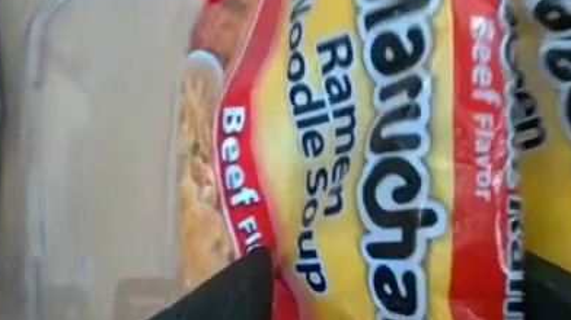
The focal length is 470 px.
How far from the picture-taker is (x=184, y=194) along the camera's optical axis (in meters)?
0.14

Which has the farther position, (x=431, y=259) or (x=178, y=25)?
(x=178, y=25)

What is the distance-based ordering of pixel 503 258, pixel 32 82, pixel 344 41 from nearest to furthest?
pixel 503 258 → pixel 344 41 → pixel 32 82

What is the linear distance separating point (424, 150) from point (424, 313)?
2.8 cm

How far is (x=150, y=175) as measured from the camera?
17.4cm

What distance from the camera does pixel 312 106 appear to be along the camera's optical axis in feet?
0.34

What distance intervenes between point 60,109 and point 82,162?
0.02m

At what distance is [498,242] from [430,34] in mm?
37

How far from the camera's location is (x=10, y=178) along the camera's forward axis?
0.533 feet

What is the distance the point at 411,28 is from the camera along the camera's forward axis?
0.277ft

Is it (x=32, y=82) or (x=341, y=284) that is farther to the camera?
(x=32, y=82)

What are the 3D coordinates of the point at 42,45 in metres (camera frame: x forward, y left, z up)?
(0.180, 0.086, 0.041)

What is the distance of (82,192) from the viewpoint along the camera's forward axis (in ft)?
0.56

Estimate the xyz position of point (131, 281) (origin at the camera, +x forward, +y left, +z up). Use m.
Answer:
(0.166, 0.053, -0.042)

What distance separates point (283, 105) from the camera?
0.359 ft

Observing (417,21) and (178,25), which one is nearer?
(417,21)

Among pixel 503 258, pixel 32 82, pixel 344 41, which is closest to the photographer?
pixel 503 258

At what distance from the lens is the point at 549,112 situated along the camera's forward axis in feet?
0.29

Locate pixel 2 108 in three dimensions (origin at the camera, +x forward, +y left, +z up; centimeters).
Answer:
(16.6, 9.4, 1.7)

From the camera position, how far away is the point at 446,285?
0.247 feet

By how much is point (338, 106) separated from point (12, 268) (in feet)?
0.40

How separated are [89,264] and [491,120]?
0.463 feet
